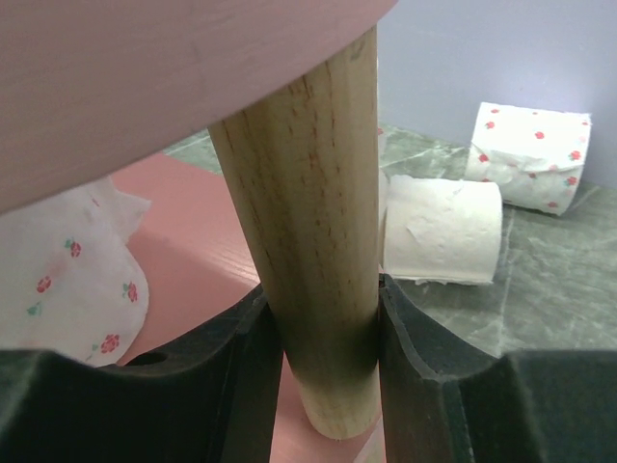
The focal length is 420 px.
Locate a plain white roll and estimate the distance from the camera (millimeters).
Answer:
(442, 230), 365 millimeters

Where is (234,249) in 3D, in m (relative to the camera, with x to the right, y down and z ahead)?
(-0.039, 0.010, 0.230)

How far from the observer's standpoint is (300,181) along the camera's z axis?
0.234 feet

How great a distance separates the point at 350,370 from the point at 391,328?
0.033 metres

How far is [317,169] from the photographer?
7.0 cm

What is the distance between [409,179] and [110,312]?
292 millimetres

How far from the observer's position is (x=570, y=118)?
0.426 metres

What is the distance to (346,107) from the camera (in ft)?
0.211

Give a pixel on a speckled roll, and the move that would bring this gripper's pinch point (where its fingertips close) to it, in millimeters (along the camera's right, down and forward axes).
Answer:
(530,156), offset (224, -96, 267)

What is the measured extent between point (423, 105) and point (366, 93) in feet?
1.804

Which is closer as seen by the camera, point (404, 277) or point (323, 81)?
point (323, 81)

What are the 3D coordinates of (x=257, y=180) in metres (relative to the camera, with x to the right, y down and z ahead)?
(-0.009, -0.009, 0.073)

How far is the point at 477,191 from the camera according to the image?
0.371 meters

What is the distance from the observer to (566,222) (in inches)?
18.08

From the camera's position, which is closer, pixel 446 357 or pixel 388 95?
pixel 446 357

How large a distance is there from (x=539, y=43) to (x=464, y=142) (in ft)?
0.534

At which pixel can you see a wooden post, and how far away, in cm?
[311,193], 7.3 cm

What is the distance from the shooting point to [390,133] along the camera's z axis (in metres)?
0.617

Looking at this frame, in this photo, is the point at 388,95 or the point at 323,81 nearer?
the point at 323,81

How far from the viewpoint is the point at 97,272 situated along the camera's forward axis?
0.176 m
